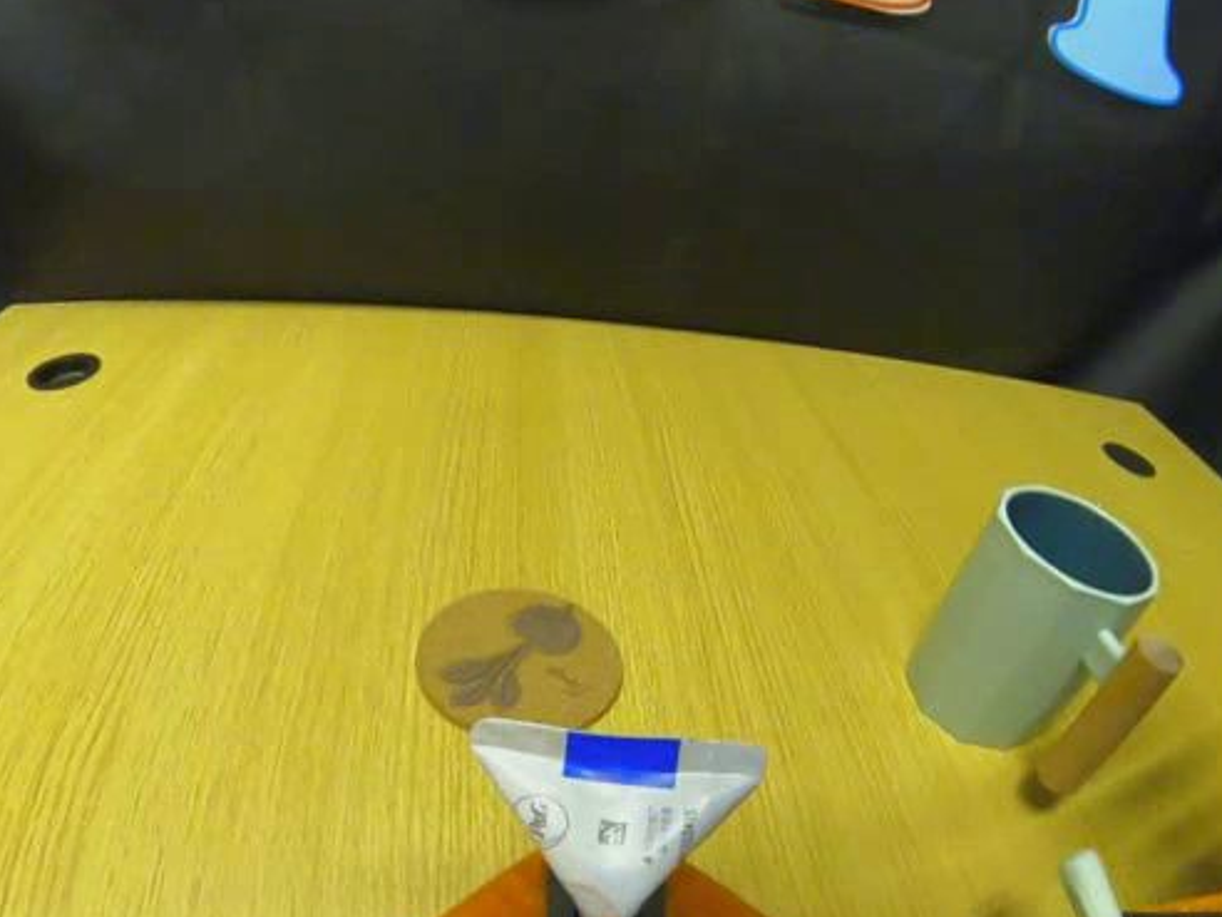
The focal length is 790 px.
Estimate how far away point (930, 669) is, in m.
0.30
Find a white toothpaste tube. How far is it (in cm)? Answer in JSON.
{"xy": [622, 796], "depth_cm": 12.6}
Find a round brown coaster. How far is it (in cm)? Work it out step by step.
Location: (517, 657)
Opposite edges: (418, 661), (621, 656)
Size in the image = sqrt((621 - 418)^2 + (661 - 656)^2) = 203 px
Actual size ≈ 8.0 cm
Distance = focal length * actual size / size in the image = 790 * 8.0 / 203 = 31.1 cm
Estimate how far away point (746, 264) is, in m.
0.58
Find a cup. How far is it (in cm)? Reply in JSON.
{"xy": [1031, 615], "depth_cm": 25.3}
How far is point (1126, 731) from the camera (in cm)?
22.6
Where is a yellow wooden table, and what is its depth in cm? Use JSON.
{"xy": [23, 704], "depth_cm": 23.0}
